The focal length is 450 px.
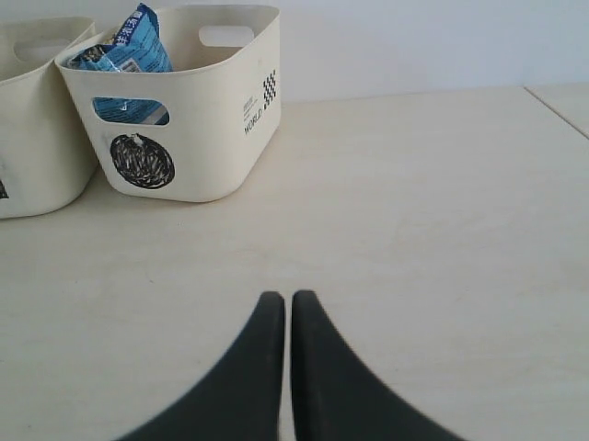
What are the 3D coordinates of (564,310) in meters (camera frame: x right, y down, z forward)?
(0.198, 0.080, 0.334)

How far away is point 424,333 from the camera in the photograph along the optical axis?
1.065 feet

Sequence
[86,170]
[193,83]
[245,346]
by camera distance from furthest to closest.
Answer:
1. [86,170]
2. [193,83]
3. [245,346]

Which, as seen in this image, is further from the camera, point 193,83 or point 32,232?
point 32,232

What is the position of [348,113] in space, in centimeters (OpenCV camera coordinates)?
(7.8, -12.4, 64.1)

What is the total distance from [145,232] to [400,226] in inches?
9.60

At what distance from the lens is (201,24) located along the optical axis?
0.597m

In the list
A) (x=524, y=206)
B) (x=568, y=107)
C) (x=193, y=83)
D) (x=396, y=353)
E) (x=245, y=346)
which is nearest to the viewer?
(x=245, y=346)

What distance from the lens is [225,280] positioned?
38.0 centimetres

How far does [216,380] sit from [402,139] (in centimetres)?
52.6

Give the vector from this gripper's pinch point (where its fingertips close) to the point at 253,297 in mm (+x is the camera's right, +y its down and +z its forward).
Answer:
(-31, 45, 242)

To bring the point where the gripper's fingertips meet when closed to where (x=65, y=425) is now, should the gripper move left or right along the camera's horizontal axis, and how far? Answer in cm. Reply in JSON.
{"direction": "left", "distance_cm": 14.0}

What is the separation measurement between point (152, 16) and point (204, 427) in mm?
528

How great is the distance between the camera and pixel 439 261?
0.384m

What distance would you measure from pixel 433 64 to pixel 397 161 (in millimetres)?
208

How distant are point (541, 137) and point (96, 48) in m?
0.510

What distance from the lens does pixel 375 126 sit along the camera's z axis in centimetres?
60.1

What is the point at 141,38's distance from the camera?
19.18 inches

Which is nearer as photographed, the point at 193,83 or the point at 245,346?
the point at 245,346

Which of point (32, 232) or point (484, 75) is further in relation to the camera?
point (484, 75)

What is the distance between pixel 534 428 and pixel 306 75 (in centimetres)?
51.2

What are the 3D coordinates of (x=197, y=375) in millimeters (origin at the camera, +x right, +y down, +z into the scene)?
(-65, 118, 307)

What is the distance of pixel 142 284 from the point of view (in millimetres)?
382

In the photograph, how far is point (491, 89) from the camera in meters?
0.678

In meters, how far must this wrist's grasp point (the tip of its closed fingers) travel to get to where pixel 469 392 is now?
0.218

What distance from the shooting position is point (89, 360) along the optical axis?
323mm

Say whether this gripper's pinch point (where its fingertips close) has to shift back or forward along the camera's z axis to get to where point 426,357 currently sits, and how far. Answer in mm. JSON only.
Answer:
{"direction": "forward", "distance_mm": 188}
